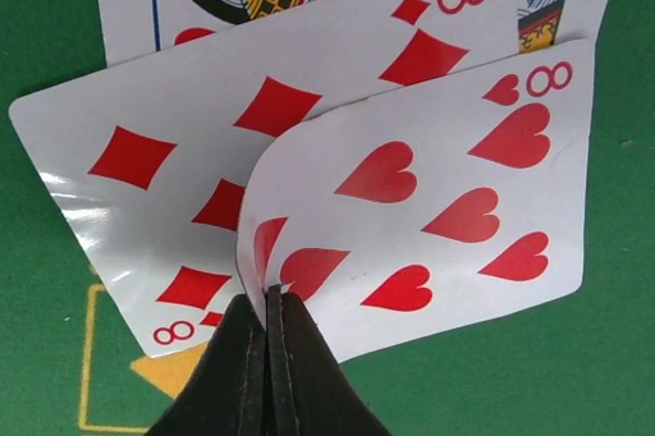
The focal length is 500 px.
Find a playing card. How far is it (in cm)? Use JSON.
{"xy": [417, 211], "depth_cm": 9.7}
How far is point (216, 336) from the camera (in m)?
0.07
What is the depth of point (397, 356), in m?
0.12
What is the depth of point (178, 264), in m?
0.10
